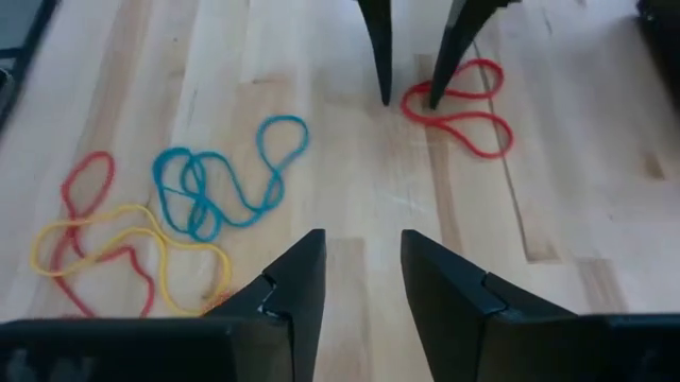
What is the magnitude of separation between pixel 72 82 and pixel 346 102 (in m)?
0.23

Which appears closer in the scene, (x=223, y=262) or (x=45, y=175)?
(x=223, y=262)

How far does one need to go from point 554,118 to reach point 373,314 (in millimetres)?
167

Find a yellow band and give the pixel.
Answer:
[116, 239]

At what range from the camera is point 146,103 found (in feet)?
0.86

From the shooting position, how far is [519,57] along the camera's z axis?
24.2 cm

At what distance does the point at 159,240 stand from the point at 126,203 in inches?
1.54

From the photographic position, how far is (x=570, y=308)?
17.6cm

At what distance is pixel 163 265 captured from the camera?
0.683ft

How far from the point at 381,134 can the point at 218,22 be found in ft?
0.58

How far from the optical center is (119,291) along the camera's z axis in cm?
20.5

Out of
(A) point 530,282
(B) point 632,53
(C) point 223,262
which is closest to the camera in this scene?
(A) point 530,282

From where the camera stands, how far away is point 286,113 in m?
0.24

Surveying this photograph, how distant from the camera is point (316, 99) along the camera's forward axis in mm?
246

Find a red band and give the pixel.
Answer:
[473, 117]

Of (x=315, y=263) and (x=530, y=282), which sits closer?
(x=315, y=263)

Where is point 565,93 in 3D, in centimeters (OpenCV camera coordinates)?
(14.9, -6.3, 22.6)

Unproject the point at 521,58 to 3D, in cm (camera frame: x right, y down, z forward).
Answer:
(12.8, -9.1, 24.2)

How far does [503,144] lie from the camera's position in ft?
0.71
